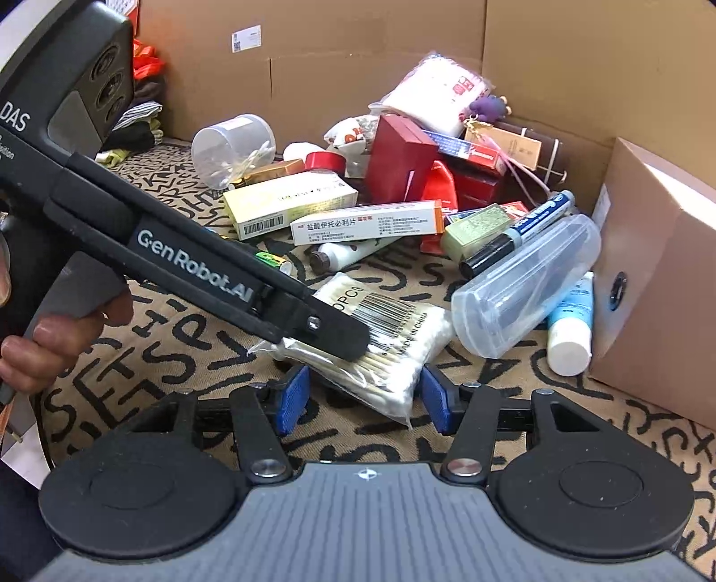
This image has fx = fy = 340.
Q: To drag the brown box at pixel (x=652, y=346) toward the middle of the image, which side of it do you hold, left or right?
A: left
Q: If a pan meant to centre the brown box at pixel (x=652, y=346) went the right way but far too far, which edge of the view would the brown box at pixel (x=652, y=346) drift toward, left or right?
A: left
